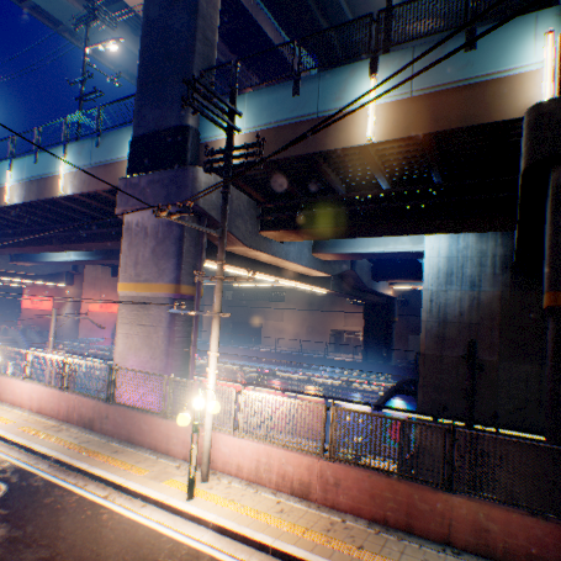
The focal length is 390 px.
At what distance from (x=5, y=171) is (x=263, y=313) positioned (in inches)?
1698

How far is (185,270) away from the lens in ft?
46.0

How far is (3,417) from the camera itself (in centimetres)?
1343

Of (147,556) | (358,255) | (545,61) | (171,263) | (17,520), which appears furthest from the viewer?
(358,255)

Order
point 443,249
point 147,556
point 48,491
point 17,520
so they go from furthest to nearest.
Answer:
1. point 443,249
2. point 48,491
3. point 17,520
4. point 147,556

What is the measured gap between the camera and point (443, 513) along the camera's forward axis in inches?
293

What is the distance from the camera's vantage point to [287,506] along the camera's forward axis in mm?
8501

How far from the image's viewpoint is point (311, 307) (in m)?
57.4

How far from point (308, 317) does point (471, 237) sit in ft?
132

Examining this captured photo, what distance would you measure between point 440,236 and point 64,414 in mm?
17357

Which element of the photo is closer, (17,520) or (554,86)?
(17,520)

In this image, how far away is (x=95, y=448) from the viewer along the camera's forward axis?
439 inches

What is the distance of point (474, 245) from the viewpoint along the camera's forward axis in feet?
59.2

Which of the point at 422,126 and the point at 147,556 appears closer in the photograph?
the point at 147,556

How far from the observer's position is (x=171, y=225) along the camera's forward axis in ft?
46.3

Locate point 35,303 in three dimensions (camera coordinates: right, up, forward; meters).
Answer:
(-30.48, -3.04, 48.15)

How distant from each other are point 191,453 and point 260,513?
1.94 metres

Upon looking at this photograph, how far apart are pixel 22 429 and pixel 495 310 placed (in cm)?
1863

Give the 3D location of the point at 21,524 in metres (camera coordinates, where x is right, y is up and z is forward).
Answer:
(-5.04, -4.77, 7.33)

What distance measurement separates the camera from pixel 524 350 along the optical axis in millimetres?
16588

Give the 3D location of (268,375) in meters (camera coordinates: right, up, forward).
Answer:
(-0.75, -5.75, 23.33)

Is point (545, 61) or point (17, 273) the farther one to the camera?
point (17, 273)

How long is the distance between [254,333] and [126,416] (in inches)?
2055
